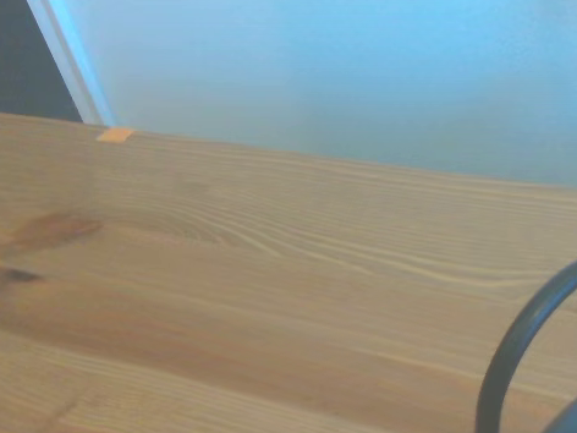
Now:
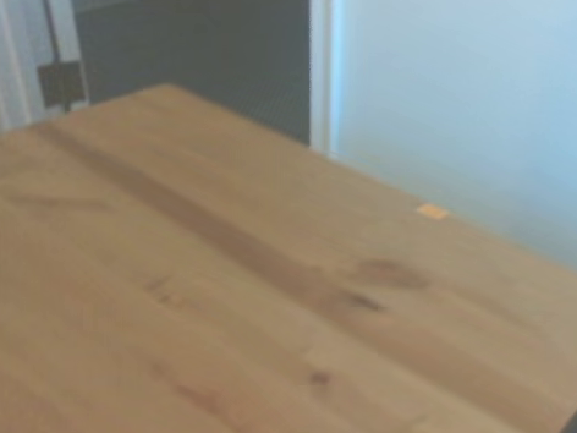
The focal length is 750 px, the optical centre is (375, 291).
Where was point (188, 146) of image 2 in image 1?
out of view
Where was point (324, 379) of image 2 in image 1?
out of view
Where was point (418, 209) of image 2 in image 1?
[99, 137]
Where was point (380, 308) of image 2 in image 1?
[36, 277]
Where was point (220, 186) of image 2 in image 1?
out of view
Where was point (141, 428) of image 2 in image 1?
out of view
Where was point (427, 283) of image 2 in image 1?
[99, 225]
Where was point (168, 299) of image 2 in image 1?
out of view
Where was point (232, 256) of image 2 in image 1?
out of view
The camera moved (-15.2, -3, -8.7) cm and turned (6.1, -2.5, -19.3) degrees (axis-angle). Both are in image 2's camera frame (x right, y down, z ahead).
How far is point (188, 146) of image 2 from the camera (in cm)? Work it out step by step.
Same point in image 1: out of view, so can't triangulate
Depth: about 62.3 cm
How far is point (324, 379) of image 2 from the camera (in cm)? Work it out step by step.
Same point in image 1: out of view, so can't triangulate
Depth: about 41.9 cm
